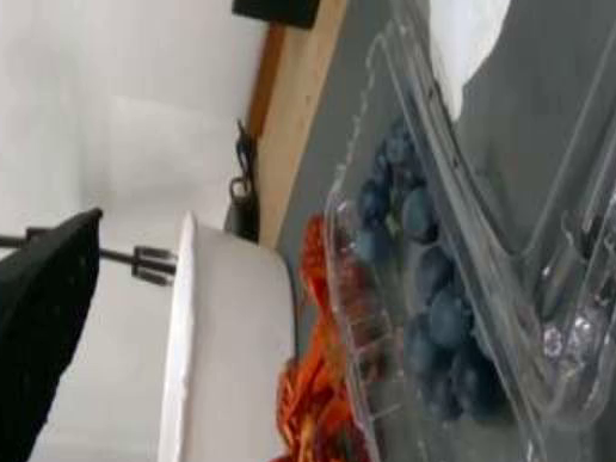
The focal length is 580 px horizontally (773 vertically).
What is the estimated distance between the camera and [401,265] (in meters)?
0.294

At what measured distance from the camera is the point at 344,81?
17.04 inches

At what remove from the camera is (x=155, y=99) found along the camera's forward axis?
29.37 inches

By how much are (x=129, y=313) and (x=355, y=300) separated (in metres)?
0.778

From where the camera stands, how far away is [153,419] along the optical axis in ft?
3.951

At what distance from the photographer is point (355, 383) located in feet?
0.977

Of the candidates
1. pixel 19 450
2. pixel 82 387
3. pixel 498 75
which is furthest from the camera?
pixel 82 387

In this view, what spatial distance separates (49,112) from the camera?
768mm

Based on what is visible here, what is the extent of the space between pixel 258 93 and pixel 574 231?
1.902ft

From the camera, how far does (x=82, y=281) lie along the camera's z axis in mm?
107

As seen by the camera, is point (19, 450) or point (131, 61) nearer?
point (19, 450)

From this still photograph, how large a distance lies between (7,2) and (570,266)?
27.36 inches

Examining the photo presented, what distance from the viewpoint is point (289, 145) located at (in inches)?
23.15

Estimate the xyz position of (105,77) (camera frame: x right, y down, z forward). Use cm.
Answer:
(-25.1, -14.3, 70.6)

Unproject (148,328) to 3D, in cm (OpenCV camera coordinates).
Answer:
(-28.9, 13.2, 104.7)

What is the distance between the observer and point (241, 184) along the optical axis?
72.2 cm

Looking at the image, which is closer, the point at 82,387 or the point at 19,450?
the point at 19,450

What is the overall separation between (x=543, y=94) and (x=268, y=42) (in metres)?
0.525

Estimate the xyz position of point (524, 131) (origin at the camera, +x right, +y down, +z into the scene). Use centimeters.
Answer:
(7.9, -2.7, 21.3)

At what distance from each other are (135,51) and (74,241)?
0.632 metres

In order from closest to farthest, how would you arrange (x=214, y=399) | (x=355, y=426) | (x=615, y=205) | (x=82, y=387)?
(x=615, y=205), (x=355, y=426), (x=214, y=399), (x=82, y=387)

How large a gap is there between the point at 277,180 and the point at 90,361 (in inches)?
24.48

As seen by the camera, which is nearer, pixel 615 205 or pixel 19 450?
pixel 19 450
